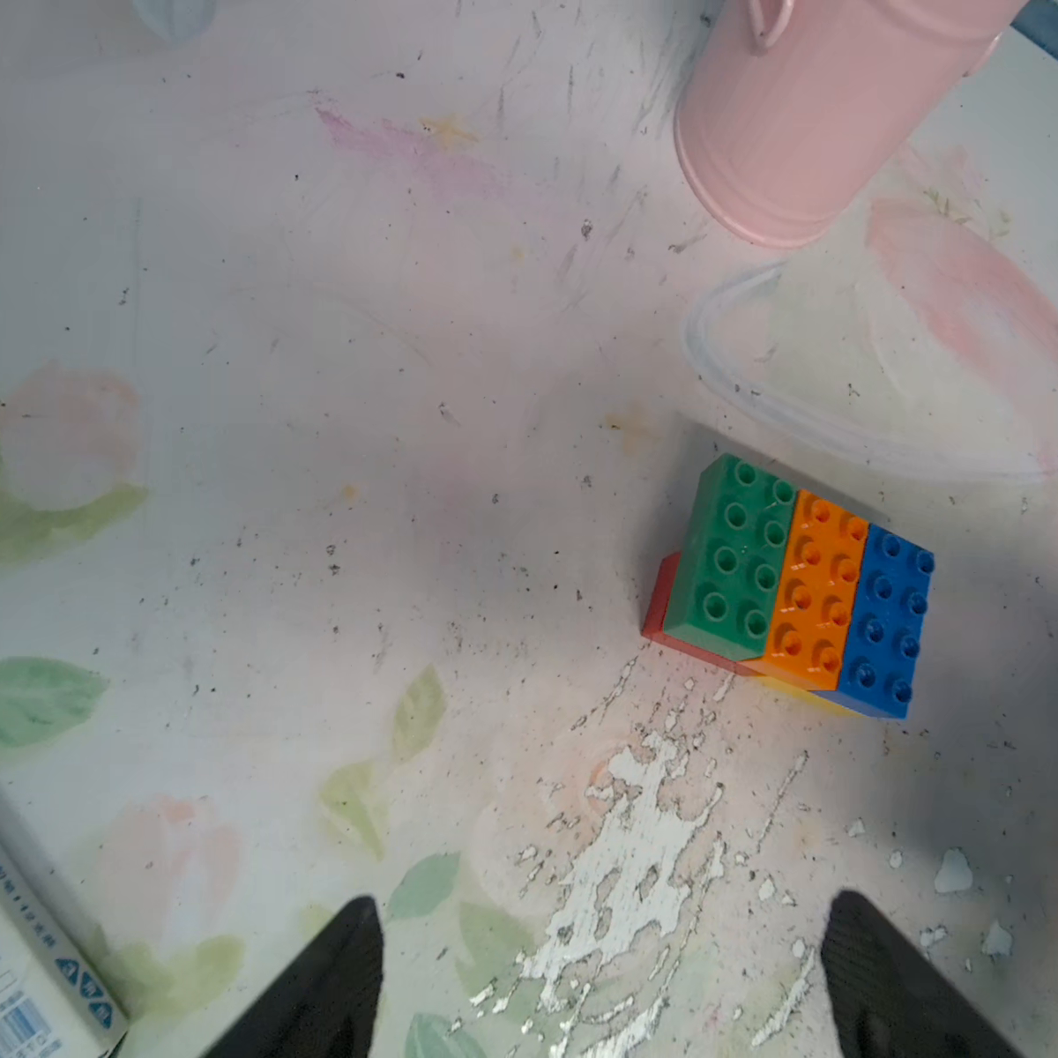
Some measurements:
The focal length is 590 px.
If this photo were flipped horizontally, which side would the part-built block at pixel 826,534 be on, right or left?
left
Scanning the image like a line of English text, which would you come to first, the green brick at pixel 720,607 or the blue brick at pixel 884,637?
the green brick
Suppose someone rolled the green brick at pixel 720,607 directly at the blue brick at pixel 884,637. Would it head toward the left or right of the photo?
right
